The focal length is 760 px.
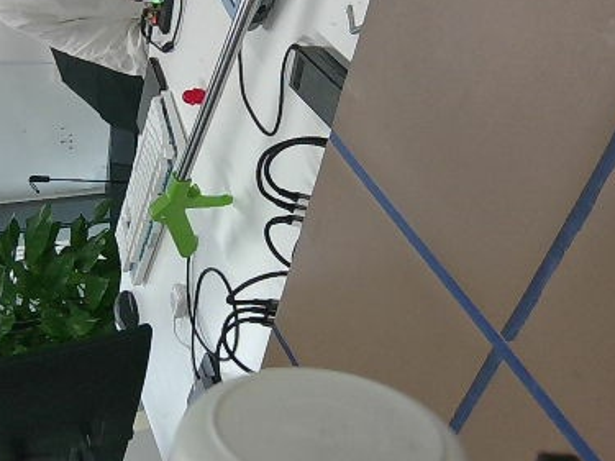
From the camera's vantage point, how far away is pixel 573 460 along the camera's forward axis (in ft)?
0.48

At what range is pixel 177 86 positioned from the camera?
1162 millimetres

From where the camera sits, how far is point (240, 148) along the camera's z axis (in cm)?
98.6

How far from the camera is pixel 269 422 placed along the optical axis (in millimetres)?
145

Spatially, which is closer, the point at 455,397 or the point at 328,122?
the point at 455,397

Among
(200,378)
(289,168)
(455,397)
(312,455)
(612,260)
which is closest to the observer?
(312,455)

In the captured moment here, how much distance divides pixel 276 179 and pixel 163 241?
1.623 ft

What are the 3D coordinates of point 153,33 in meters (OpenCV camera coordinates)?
(-0.252, -0.322, 1.215)

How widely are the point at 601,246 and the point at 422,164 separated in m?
0.15

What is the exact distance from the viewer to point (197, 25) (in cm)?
105.5

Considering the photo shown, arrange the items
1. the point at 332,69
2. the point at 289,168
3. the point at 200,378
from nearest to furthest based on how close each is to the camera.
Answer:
the point at 332,69
the point at 289,168
the point at 200,378

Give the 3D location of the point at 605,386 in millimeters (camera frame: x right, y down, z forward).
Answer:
(161, 84, 431)

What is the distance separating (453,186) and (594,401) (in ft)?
0.52

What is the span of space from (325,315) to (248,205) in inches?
12.84

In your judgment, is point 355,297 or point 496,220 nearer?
point 496,220

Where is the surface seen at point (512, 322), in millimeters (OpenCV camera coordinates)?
(127, 57, 486)

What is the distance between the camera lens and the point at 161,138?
1173 millimetres

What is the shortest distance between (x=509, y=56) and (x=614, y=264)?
0.440 feet

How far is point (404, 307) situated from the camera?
1.925ft

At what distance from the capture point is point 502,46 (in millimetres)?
459

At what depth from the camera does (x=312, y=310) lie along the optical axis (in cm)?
71.8

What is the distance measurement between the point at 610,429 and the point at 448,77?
0.23 m

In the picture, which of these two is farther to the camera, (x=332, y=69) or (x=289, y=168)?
(x=289, y=168)
